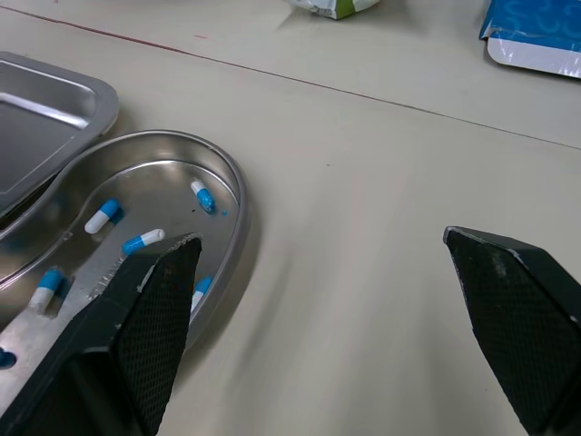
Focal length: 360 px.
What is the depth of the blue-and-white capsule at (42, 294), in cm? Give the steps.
Actual size ≈ 2.0 cm
Opposite edges: (34, 309), (57, 269)
Size in pixels = √((57 − 34)² + (309 − 269)²) = 46 px
Depth = focal length × actual size / size in pixels = 360 × 2.0 / 46 = 15.7 cm
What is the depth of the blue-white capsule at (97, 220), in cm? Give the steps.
Actual size ≈ 2.3 cm
Opposite edges: (88, 232), (116, 200)
Size in pixels = √((116 − 88)² + (232 − 200)²) = 43 px
Depth = focal length × actual size / size in pixels = 360 × 2.3 / 43 = 19.3 cm
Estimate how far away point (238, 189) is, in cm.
18.8
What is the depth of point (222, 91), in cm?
27.0
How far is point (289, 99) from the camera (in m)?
0.265
